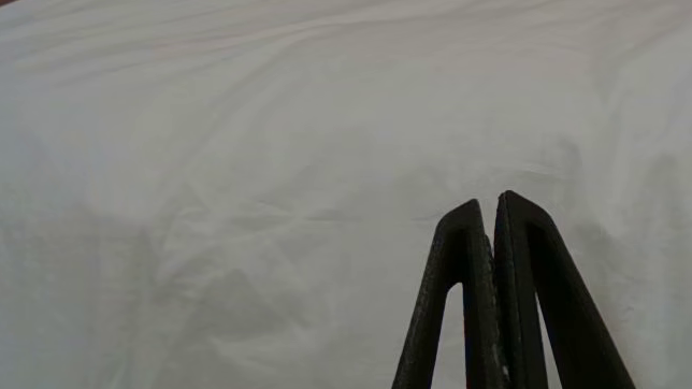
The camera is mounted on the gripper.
Depth reading at pixel x=374, y=218 in centimetres? Number only.
46.2
closer one? pixel x=585, y=40 / pixel x=661, y=291
pixel x=661, y=291
Between pixel x=661, y=291 and pixel x=374, y=218, how far is it in centimetres? Number only.
19.0
